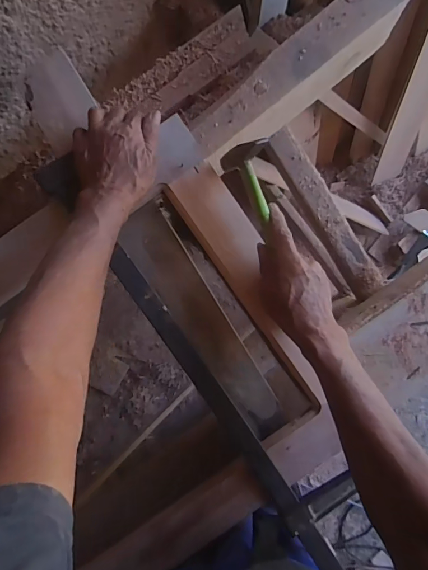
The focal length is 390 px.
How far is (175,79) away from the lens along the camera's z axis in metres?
0.624

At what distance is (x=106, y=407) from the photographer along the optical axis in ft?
4.034

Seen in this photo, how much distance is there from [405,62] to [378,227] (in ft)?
1.494

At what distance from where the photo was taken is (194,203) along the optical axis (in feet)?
1.674

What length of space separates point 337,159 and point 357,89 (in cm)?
27.3

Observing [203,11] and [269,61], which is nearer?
[269,61]

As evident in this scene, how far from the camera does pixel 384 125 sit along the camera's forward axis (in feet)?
3.511

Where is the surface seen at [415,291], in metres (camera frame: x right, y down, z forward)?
(0.291, 0.010, 0.571)

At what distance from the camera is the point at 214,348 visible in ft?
1.808

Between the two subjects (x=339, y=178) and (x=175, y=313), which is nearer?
(x=175, y=313)

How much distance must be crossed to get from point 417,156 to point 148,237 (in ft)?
3.435

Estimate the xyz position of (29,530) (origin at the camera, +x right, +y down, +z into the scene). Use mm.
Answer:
(-104, 138, 221)

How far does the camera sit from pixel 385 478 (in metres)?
0.390

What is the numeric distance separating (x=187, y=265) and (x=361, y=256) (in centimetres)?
32.4

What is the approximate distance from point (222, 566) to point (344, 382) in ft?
0.961

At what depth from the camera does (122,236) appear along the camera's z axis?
1.709 feet

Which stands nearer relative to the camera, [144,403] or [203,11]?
[203,11]

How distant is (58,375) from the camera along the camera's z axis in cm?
31.7

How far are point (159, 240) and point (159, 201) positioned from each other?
52 millimetres

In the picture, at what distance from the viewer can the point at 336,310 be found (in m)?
0.713

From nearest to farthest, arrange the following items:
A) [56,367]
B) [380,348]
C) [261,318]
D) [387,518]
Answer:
1. [56,367]
2. [387,518]
3. [261,318]
4. [380,348]

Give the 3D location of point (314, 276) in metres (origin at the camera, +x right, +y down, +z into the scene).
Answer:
(0.114, -0.009, 0.446)

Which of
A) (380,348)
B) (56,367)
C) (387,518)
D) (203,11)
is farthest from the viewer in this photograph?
(203,11)
